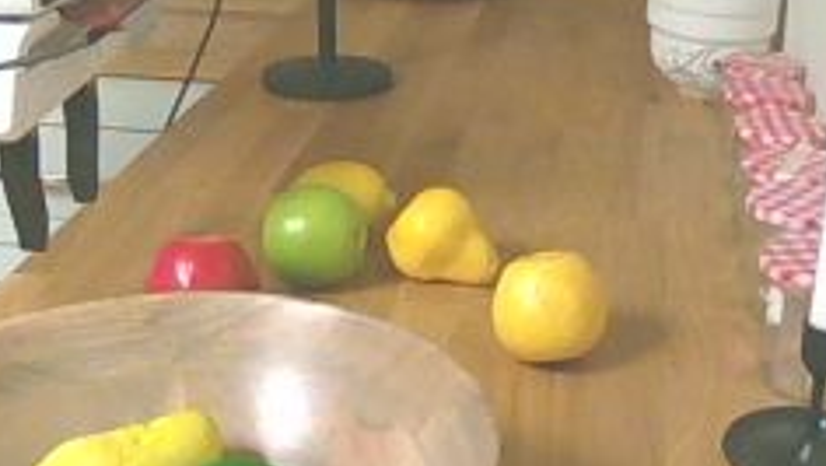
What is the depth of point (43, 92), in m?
0.90
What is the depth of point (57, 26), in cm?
92.6
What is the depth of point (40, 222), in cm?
93.0
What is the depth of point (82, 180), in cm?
101.7
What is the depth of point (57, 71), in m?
0.92
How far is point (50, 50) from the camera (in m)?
0.91
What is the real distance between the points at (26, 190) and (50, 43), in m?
0.10
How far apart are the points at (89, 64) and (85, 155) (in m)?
0.07
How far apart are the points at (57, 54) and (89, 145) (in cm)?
10.5
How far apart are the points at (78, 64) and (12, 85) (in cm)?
11.1
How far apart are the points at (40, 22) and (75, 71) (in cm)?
8.7
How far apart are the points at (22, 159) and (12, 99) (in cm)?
6.7
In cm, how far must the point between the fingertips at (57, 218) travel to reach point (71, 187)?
4.1
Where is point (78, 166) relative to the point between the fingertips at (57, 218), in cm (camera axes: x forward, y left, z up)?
2.9, -0.5, 3.7
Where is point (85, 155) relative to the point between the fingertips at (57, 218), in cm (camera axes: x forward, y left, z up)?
2.6, -1.2, 4.5
